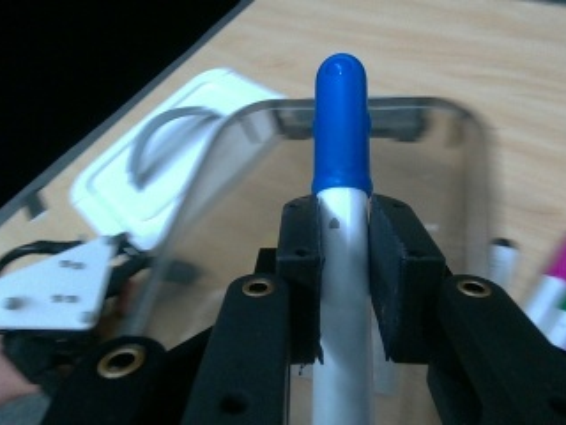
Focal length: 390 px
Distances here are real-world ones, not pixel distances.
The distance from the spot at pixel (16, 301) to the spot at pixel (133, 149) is 23.2 centimeters.
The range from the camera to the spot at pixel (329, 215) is 10.6 centimeters.
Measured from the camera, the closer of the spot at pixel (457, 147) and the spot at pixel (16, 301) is the spot at pixel (457, 147).
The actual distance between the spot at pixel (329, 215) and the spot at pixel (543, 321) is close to 21.6 centimeters.
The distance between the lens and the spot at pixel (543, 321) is 23.8 centimeters.
